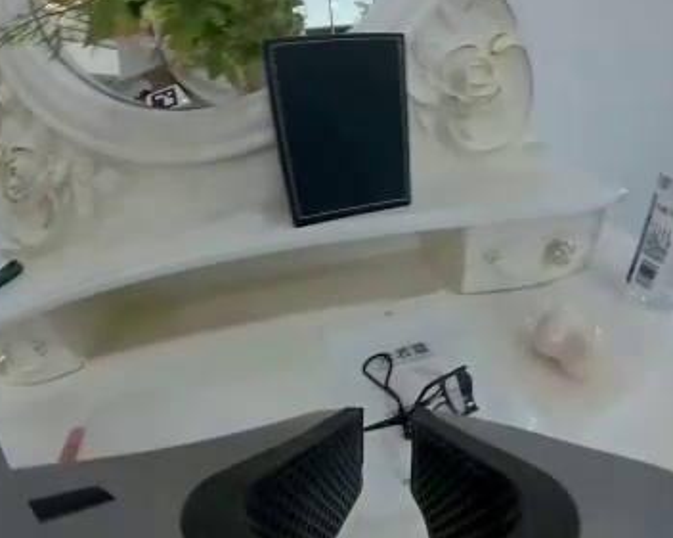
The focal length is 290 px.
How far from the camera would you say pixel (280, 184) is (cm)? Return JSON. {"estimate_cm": 28.7}
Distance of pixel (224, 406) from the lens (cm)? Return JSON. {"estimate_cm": 19.3}
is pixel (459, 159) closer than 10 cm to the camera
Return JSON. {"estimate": false}
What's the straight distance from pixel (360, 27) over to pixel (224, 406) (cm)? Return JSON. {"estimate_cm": 32.7}
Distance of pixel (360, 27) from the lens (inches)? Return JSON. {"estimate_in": 8.6}
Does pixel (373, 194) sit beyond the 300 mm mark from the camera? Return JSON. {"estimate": false}
